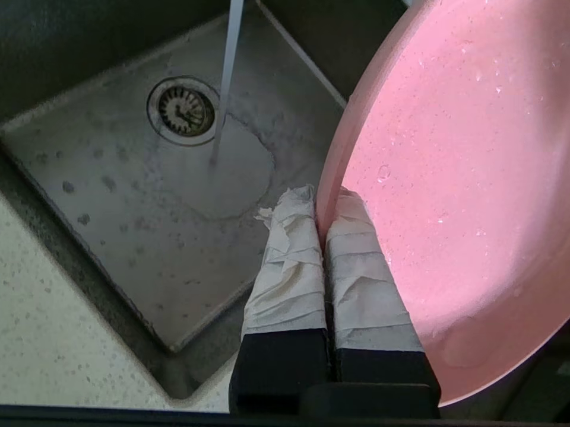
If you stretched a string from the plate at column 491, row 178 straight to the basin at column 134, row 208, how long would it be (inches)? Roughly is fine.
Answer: ~19 inches
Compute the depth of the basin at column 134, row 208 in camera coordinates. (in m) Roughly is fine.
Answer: ~0.54 metres
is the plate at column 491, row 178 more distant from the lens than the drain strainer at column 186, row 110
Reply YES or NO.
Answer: NO
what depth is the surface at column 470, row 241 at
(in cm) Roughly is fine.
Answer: ~19 centimetres
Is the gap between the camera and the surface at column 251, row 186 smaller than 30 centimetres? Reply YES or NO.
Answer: NO
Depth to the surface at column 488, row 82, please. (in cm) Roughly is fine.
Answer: ~16 centimetres
